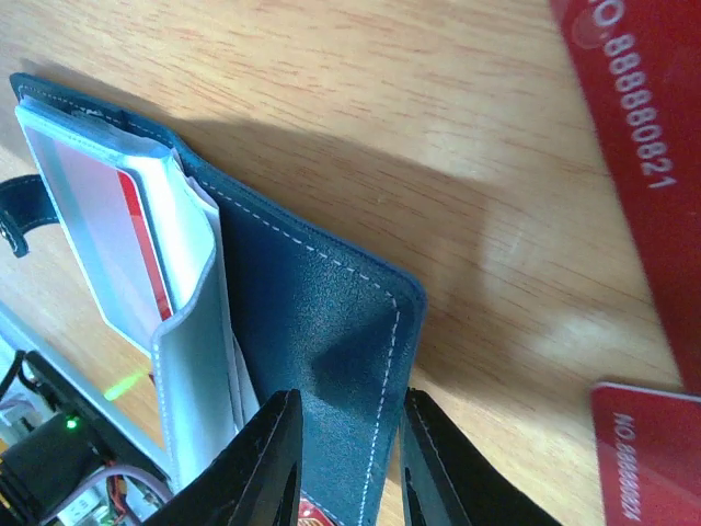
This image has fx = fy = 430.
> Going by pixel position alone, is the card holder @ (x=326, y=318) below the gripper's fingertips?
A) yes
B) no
B)
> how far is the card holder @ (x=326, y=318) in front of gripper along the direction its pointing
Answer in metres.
0.008 metres
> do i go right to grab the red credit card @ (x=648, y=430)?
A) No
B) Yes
B)
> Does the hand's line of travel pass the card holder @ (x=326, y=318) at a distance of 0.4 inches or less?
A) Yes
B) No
B)
